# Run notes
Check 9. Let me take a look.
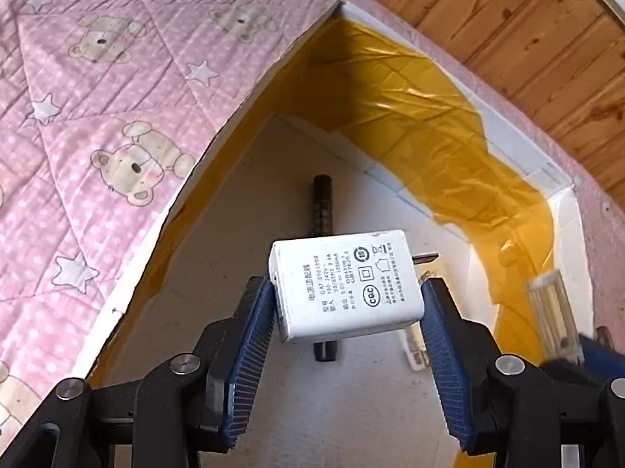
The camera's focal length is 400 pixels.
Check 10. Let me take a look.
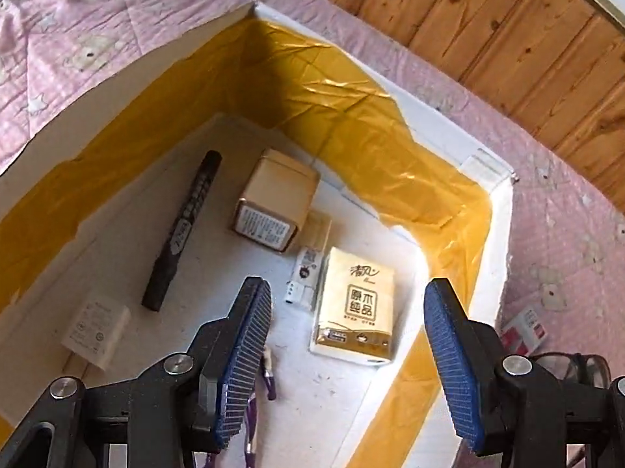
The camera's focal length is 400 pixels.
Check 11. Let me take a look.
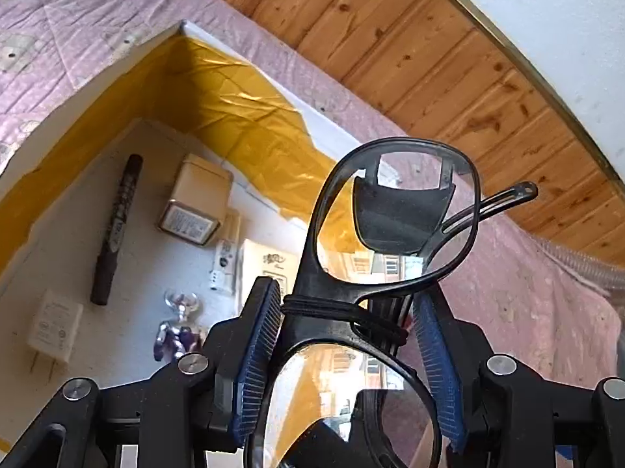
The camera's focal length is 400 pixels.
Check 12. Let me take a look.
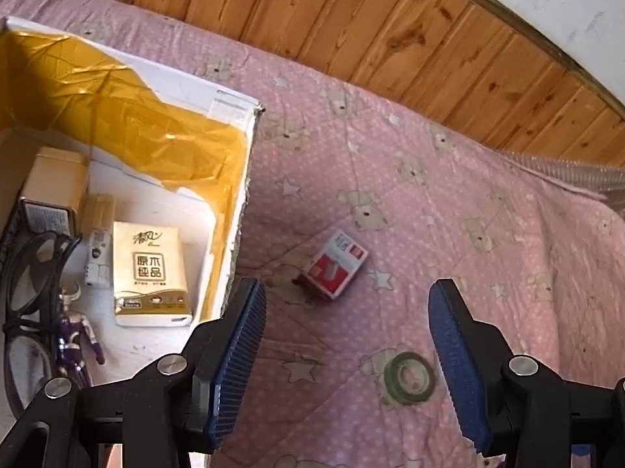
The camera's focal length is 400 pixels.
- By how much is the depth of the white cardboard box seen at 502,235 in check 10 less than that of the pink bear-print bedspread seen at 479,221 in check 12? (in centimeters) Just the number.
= 30.9
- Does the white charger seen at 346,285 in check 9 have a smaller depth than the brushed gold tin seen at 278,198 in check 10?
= yes
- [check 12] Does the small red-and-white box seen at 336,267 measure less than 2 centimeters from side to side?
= no
